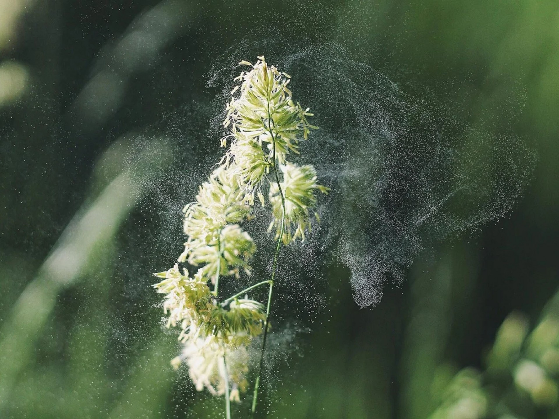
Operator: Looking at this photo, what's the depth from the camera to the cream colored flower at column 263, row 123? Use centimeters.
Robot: Maybe 15.0 centimeters.
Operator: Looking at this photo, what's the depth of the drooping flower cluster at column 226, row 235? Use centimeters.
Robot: Maybe 14.4 centimeters.
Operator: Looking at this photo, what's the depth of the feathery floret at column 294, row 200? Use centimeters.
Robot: Maybe 15.2 centimeters.
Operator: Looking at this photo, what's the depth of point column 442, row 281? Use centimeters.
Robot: Maybe 19.0 centimeters.
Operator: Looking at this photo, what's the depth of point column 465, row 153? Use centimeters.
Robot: Maybe 19.0 centimeters.
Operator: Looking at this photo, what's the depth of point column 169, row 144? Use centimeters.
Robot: Maybe 20.7 centimeters.
